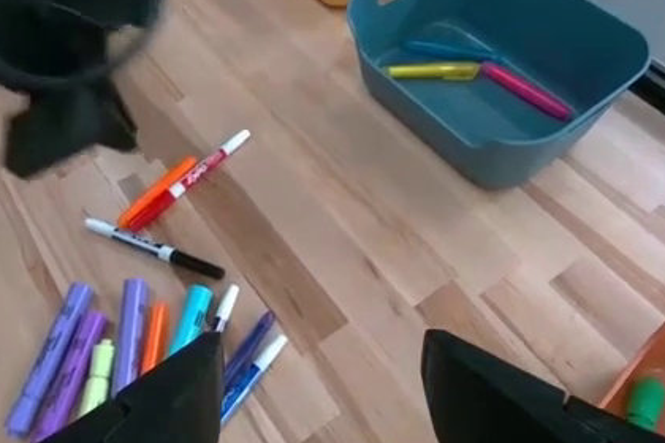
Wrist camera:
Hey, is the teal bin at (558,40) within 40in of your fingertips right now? yes
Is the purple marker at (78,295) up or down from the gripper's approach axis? down
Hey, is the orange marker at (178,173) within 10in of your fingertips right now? no
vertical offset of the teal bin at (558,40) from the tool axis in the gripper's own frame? 3.2in up
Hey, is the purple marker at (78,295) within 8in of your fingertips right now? no
